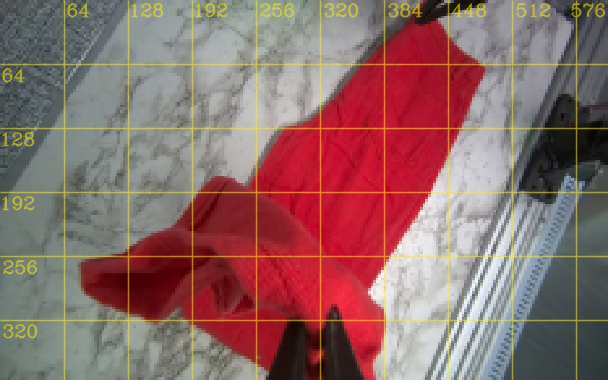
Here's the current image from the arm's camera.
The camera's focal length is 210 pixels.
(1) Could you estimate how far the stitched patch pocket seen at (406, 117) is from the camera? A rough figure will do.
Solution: 361 mm
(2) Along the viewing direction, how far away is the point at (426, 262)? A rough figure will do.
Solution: 368 mm
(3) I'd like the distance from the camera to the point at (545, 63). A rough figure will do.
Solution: 409 mm
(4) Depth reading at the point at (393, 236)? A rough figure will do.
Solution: 351 mm
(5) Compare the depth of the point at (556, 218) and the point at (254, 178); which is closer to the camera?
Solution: The point at (254, 178)
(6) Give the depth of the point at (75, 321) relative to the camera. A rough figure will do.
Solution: 316 mm
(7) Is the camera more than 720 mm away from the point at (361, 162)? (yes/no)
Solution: No
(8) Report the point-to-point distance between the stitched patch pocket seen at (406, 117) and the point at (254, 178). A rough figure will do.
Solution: 272 mm
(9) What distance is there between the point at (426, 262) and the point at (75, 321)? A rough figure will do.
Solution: 551 mm
